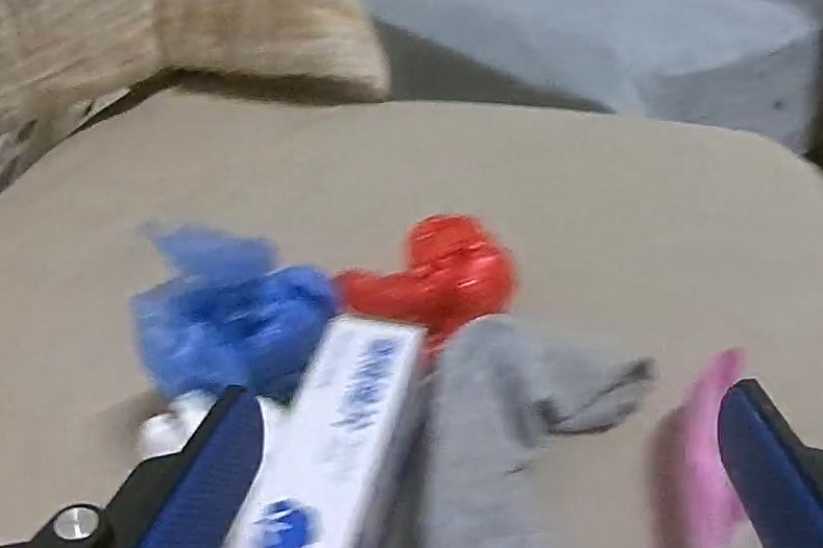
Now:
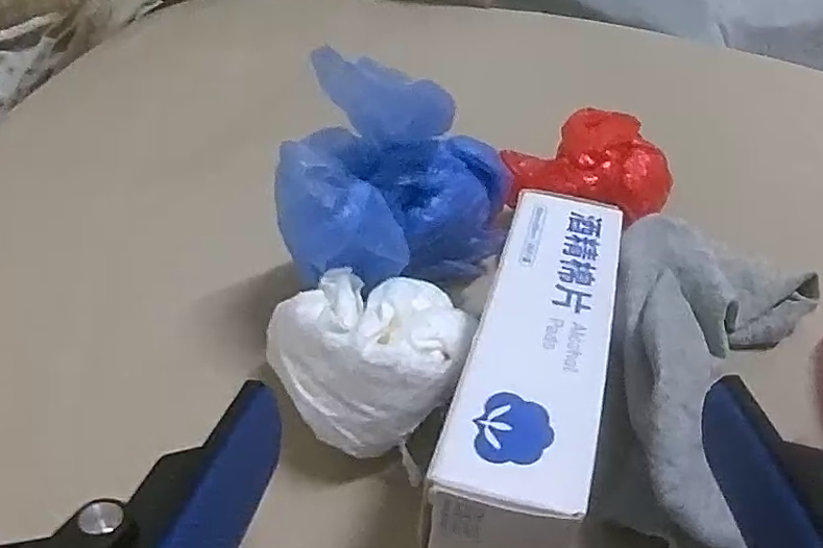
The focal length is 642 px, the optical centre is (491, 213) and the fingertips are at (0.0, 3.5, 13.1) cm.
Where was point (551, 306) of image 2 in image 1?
[332, 428]
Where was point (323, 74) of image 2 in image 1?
[154, 240]
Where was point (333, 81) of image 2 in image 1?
[162, 246]
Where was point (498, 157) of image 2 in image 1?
[329, 282]
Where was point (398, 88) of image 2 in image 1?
[217, 246]
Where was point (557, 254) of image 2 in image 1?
[348, 379]
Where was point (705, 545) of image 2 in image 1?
out of view
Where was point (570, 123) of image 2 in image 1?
[412, 234]
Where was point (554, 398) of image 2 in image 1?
[324, 504]
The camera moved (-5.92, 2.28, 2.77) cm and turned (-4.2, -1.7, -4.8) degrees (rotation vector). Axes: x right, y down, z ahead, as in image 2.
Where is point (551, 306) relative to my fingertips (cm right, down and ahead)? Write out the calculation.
Same point in image 1: (332, 428)
Lens distortion: large, but it has little effect on this depth
With the camera's turn undone = (332, 428) rotated by (4.2, 1.7, 4.8) degrees = (340, 363)
Parallax in x = 340 - 551 = -211 px
Pixels from centre = 340 - 491 = -151 px
Depth = (focal length * move right - pixels from centre * move ahead) / parallax = (642 * (-5.92) - (-151) * 2.77) / (-211) = (-3800.64 - (-418.27)) / (-211) = -3382.37 / (-211) = 16.0 cm
Right of the camera = (x - centre x) * depth / focal length = (551 - 491) * 16.0 / 642 = 1.5 cm
Down from the camera = (y - centre y) * depth / focal length = (306 - 213) * 16.0 / 642 = 2.3 cm
From the fingertips = (right, down, depth) - fingertips = (1.5, 2.3, 16.0) - (0.0, 3.5, 13.1) = (1.5, -1.2, 2.9) cm
Between the fingers? no
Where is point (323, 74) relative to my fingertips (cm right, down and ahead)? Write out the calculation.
Same point in image 1: (154, 240)
Lens distortion: too large to triangulate
Estimated depth: about 16.3 cm
Right of the camera: about -4.5 cm
Down from the camera: about -3.7 cm
From the fingertips = (right, down, depth) - fingertips = (-4.5, -3.7, 16.3) - (0.0, 3.5, 13.1) = (-4.5, -7.2, 3.2) cm
Between the fingers? no
